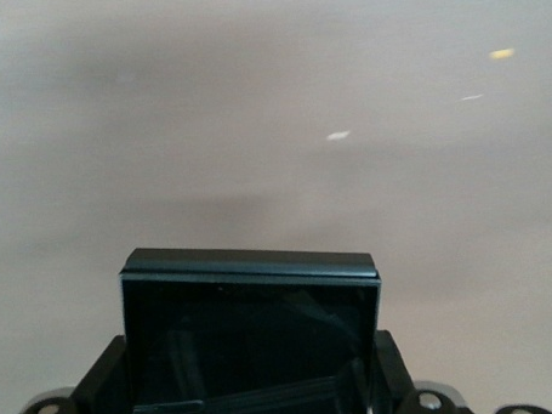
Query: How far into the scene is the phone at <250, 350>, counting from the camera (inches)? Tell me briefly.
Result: The depth is 5.5 inches.
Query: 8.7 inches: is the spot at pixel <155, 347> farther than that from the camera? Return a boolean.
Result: False
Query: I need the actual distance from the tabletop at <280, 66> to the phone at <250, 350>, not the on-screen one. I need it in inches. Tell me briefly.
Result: Straight line: 4.6 inches.
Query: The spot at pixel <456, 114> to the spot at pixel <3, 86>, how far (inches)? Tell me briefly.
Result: Roughly 7.9 inches in a straight line.
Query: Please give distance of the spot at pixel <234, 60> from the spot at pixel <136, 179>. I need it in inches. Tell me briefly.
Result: I'd say 2.8 inches.
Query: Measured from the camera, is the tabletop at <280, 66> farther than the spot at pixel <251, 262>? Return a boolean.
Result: True
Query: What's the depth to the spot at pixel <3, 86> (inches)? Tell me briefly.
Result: That's 8.0 inches.
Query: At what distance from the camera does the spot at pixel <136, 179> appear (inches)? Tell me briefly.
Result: 8.7 inches or so.
